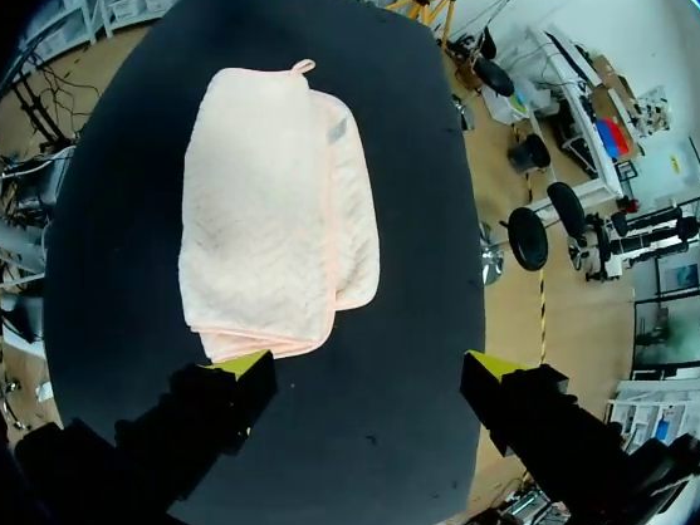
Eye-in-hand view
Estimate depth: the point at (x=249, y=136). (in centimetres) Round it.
28 cm
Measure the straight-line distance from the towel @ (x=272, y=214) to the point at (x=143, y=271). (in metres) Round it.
0.18 m
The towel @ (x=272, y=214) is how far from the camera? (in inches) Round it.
11 in
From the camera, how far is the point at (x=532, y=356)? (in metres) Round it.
1.31 m
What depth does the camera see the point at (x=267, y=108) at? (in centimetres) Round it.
29 cm
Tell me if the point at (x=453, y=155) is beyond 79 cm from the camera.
no
